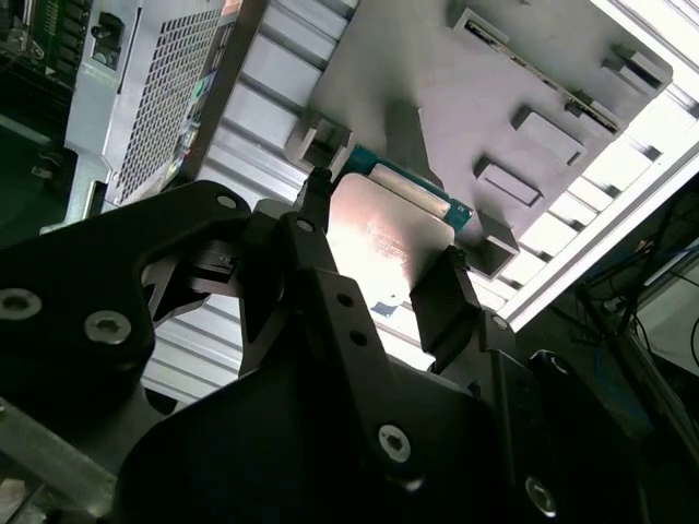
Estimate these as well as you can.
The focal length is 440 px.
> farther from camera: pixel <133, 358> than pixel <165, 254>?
no
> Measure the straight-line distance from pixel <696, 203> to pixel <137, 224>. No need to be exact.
1.53 m
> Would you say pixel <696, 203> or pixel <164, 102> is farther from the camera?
pixel <696, 203>
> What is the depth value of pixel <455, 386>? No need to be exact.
0.09 m
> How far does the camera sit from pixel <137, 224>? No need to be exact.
0.08 m
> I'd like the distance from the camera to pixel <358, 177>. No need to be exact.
0.13 m
